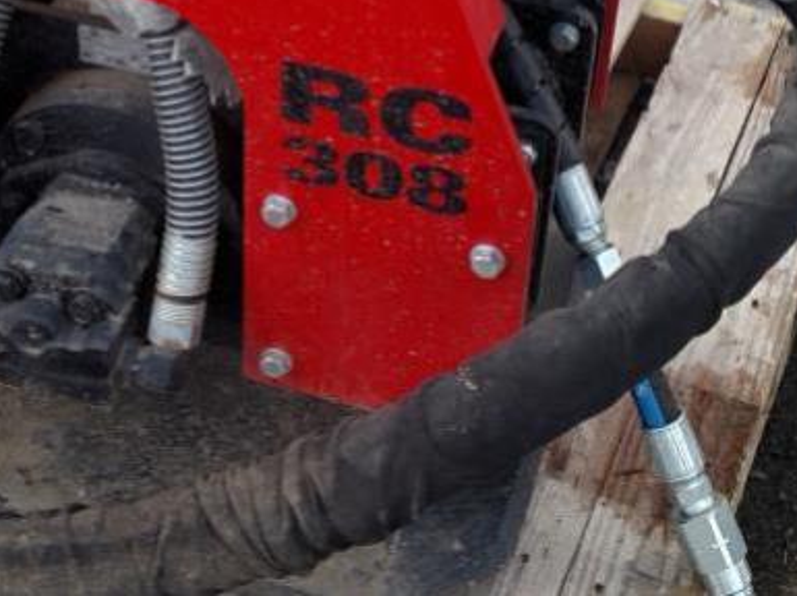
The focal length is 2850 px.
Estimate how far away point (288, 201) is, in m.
1.93
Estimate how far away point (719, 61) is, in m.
2.57
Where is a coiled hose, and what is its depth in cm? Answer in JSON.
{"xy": [183, 195], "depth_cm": 200.8}
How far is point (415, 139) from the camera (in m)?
1.88
